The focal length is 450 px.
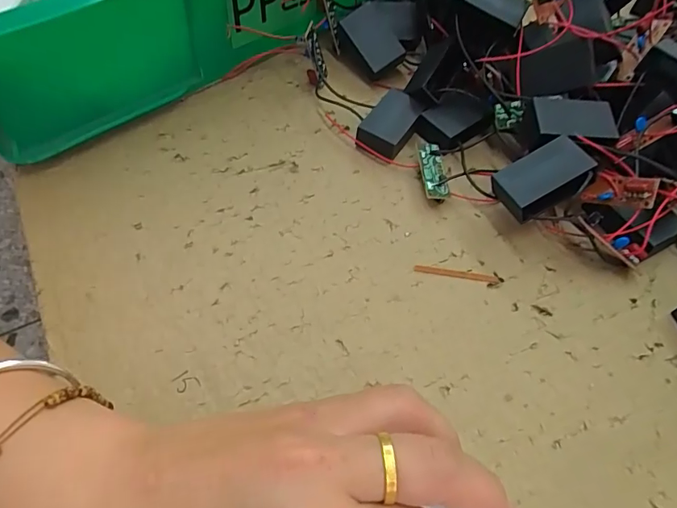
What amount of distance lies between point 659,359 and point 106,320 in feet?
0.948

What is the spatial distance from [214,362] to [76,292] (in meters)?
0.087

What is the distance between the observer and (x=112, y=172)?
0.953 feet

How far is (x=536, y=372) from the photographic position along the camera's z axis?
231 mm

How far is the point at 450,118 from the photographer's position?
30.7 cm

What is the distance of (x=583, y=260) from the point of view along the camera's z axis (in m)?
0.268

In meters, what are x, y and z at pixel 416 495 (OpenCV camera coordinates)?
(0.022, 0.070, 0.131)

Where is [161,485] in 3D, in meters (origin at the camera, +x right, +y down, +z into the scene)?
(-0.054, 0.070, 0.137)

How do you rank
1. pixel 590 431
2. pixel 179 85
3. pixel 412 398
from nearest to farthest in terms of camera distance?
pixel 412 398
pixel 590 431
pixel 179 85

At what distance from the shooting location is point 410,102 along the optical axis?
0.312 meters

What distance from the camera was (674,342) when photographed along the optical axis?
243mm

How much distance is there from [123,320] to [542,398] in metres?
0.216

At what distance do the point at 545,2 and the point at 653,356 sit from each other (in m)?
0.213

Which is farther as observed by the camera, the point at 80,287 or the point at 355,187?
the point at 355,187

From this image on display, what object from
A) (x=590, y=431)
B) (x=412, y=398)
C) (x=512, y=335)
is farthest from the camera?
(x=512, y=335)

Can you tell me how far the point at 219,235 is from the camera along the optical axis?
26.7cm

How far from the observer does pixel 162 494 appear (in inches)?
5.32

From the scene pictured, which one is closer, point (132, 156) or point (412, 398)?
point (412, 398)

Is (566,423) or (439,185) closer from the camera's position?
(566,423)

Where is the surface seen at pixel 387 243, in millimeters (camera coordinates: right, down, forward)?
(29, -6, 270)

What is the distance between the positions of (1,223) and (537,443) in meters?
1.444

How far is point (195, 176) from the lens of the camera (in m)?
0.291

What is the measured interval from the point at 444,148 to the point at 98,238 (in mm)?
220
